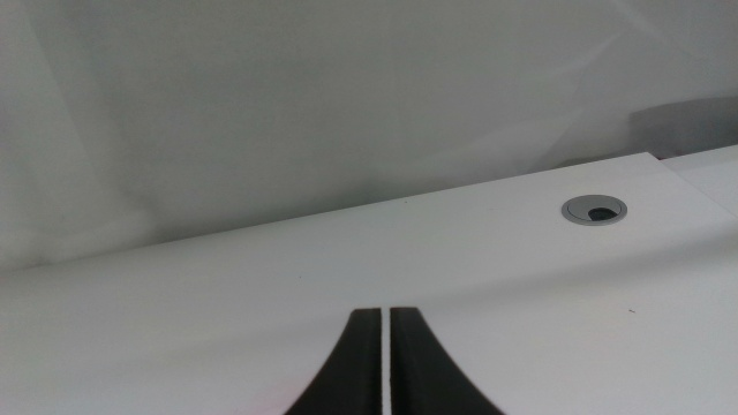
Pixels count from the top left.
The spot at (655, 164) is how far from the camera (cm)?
56.3 centimetres.
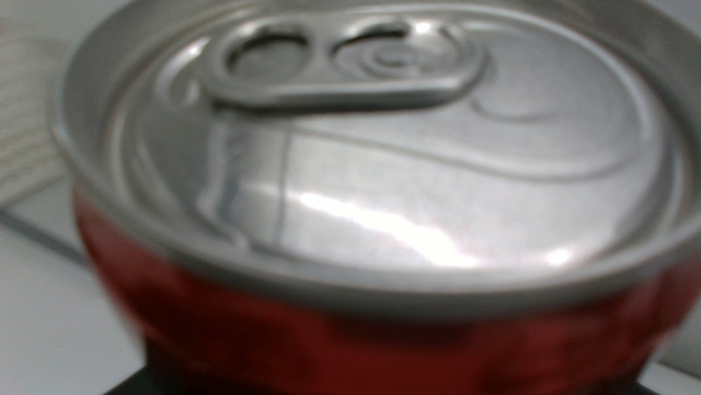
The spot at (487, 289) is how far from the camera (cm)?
20.4 centimetres.
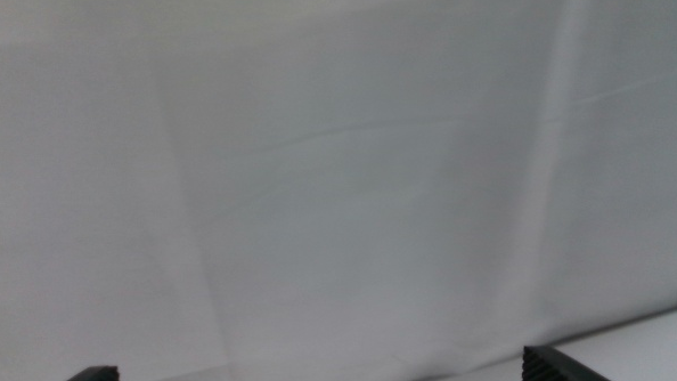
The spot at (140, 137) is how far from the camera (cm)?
31.7 centimetres.
